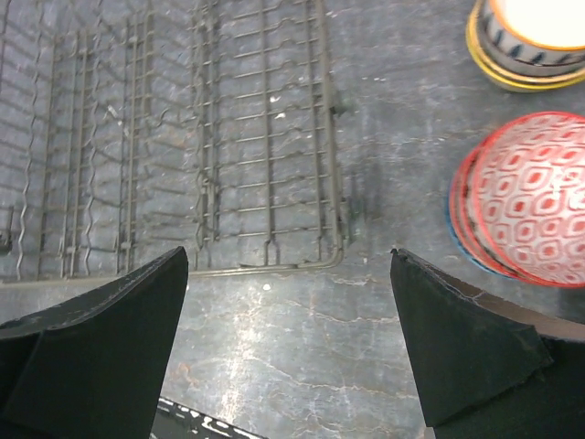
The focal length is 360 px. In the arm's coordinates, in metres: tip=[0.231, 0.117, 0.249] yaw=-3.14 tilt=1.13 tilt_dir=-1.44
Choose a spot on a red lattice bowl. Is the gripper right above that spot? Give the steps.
Red lattice bowl: pixel (525, 206)
Spot straight below the gripper: (347, 286)
Offset right in the picture ≈ 0.148 m
Offset up in the picture ≈ 0.057 m
Picture right, in the arm's axes = (cos(yaw), sin(yaw)) = (cos(-3.14), sin(-3.14)) = (-1.000, -0.002)
Picture up, in the arm's axes = (-sin(yaw), cos(yaw)) = (0.002, -1.000)
Move = offset right * picture right + offset up * picture up = 0.148 * (-1.000, -0.002) + 0.057 * (0.002, -1.000) = (-0.148, -0.057) m
Goal = tip + move = (0.231, 0.117) + (-0.148, -0.057) = (0.083, 0.060) m
Length of the move = sqrt((-0.148)^2 + (-0.057)^2) = 0.159 m
Lined up (within 0.02 m)? 0.159 >= 0.02, so no
